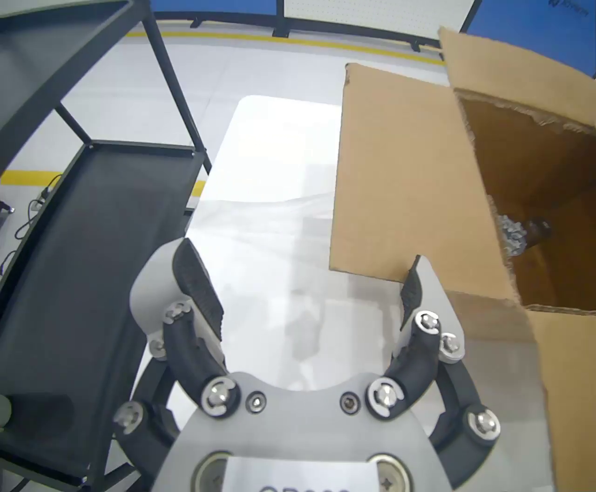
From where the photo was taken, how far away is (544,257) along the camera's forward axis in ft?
1.026

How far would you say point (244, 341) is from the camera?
260mm

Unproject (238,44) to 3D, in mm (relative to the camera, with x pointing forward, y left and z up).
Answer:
(1712, 518, 1630)

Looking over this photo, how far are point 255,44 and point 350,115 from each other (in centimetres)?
221.1

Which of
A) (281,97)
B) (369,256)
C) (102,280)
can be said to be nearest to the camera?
(369,256)

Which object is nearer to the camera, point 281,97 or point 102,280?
point 102,280

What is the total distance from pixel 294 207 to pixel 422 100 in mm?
202

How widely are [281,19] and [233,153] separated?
2.239 m

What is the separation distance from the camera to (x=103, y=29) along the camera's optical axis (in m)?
0.282

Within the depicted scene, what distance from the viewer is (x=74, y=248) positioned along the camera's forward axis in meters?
0.511

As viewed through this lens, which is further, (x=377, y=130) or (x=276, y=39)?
(x=276, y=39)

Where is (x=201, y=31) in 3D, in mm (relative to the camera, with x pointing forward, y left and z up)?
(1771, 866, 1831)

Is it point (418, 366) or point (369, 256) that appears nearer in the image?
point (418, 366)

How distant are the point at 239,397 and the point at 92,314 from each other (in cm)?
59.4

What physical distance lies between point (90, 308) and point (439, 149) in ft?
2.209

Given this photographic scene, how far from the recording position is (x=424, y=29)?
173.0 cm

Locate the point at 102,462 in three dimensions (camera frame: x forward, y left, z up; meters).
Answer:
(0.348, 0.359, -0.388)

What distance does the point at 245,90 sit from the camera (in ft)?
4.767

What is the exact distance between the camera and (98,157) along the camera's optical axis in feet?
2.076

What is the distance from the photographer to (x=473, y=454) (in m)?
0.053

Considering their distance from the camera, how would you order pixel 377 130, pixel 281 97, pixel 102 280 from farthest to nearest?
pixel 281 97, pixel 102 280, pixel 377 130

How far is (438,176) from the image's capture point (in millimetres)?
174

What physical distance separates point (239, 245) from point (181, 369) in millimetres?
250
